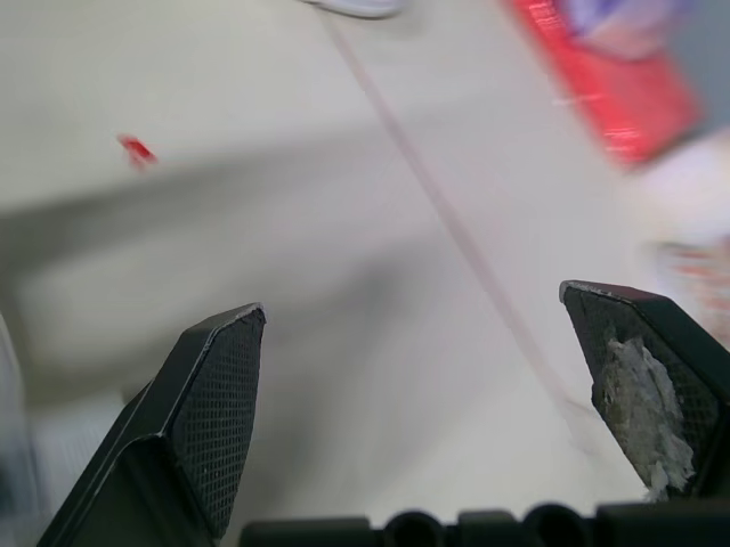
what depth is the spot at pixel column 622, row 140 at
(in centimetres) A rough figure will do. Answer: 35cm
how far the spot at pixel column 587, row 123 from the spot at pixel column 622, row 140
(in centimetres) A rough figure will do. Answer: 3cm
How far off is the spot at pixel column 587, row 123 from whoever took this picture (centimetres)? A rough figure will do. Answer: 35cm
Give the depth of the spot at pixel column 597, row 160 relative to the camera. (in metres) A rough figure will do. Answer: 0.33m
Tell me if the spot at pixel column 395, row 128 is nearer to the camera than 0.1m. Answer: no
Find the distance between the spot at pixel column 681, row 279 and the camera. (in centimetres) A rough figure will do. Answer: 32cm
